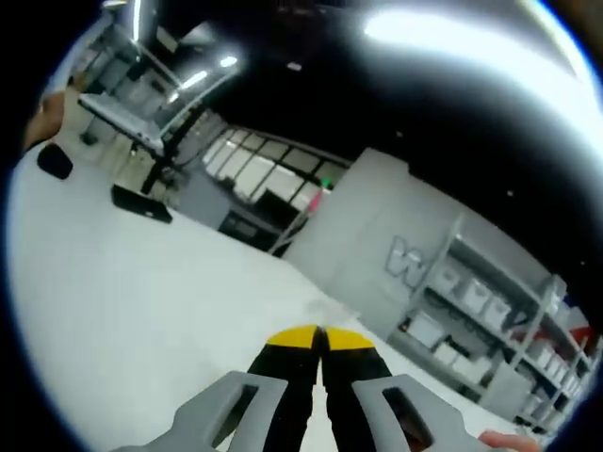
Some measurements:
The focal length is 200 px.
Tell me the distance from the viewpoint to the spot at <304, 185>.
It's about 3.82 m away.
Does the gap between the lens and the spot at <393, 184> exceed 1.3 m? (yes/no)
yes
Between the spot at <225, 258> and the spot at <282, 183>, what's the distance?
I'd say 3.69 m.
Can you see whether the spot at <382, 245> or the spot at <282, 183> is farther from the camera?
My answer is the spot at <282, 183>.
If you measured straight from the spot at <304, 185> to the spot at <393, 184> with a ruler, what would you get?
My estimate is 1.75 m.
